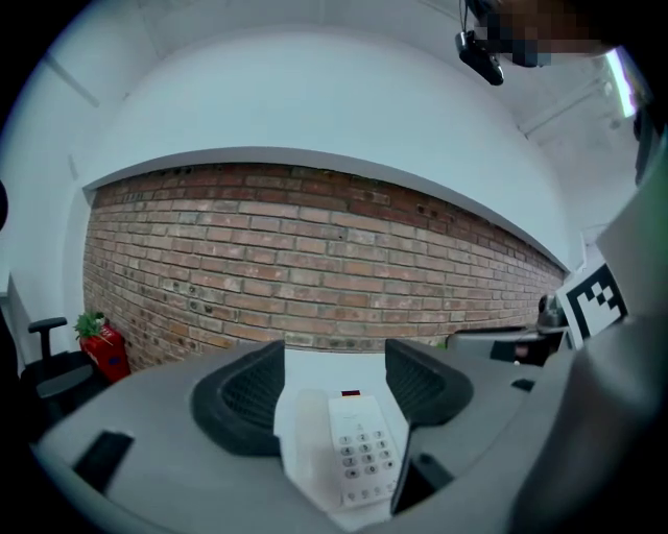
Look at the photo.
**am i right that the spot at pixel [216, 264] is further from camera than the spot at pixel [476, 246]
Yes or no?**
no

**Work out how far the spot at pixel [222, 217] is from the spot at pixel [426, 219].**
approx. 831 millimeters

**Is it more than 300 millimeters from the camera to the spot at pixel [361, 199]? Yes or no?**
yes

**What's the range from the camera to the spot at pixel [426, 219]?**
approx. 614 millimeters

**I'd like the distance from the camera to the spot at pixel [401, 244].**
approx. 595 millimeters

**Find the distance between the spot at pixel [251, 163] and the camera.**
approx. 530 millimeters

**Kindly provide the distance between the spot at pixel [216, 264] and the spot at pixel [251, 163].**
approx. 425 millimeters

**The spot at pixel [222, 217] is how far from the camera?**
approx. 515 millimeters

